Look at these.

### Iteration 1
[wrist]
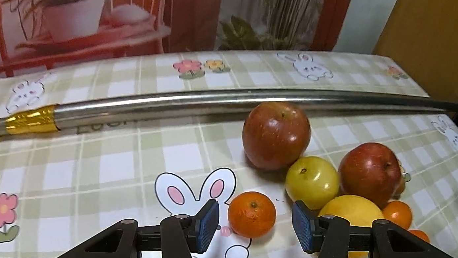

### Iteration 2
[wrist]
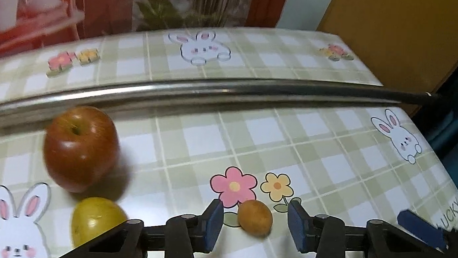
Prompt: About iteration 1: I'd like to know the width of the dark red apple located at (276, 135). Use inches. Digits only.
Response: 2.5

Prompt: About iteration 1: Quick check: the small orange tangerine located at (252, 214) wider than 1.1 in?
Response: Yes.

